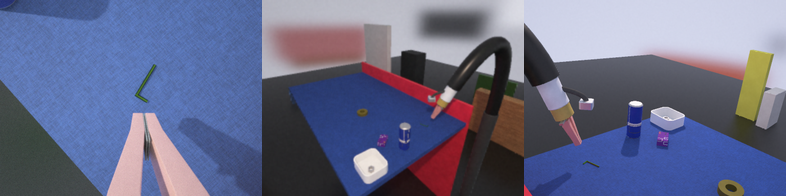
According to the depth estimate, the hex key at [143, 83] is 6.8 in from the camera.
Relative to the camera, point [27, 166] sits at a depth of 40.1 in.
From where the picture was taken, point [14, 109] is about 40.1 in away.
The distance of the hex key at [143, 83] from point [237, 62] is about 5.1 in.
